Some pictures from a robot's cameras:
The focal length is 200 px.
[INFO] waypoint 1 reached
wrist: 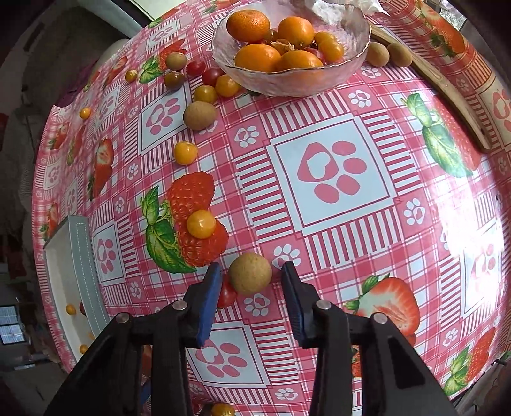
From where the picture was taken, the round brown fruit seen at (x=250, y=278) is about 11 cm away.
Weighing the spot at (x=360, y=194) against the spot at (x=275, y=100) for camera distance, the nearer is the spot at (x=360, y=194).
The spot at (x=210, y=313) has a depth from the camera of 8 cm.
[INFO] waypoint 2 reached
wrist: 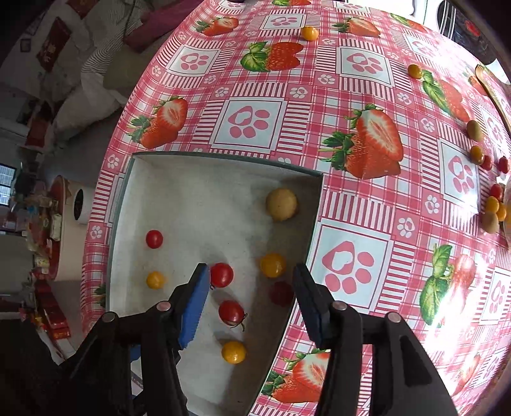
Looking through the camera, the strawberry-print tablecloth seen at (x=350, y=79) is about 17 cm away.
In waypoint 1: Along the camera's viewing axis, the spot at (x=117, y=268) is 18 cm out.
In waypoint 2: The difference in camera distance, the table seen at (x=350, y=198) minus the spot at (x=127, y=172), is -4 cm.
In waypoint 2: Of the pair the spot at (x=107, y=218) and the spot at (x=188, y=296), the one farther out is the spot at (x=107, y=218).
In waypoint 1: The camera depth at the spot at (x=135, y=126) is 19 cm.
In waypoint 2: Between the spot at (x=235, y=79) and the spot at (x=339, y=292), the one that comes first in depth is the spot at (x=339, y=292).
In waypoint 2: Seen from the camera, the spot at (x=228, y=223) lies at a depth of 18 cm.
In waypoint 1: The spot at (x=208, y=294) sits 9 cm from the camera.
